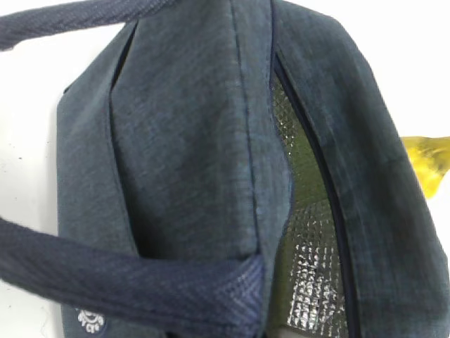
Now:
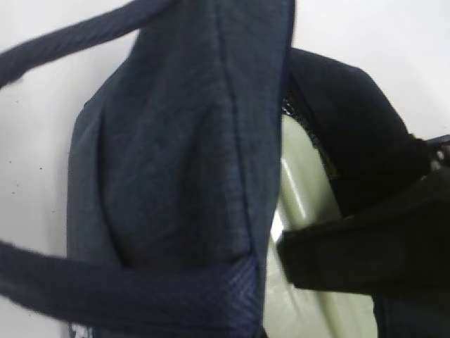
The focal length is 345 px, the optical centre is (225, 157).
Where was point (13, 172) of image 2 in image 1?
out of view
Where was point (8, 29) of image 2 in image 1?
out of view
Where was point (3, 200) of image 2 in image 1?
out of view
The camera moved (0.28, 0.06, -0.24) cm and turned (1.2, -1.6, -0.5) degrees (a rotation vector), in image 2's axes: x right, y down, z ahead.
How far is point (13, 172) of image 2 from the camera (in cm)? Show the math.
In image 1: out of view, so can't triangulate
Depth by eye ~ 28.2 cm
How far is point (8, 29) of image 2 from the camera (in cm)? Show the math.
In image 1: out of view, so can't triangulate
Depth by eye ~ 30.4 cm
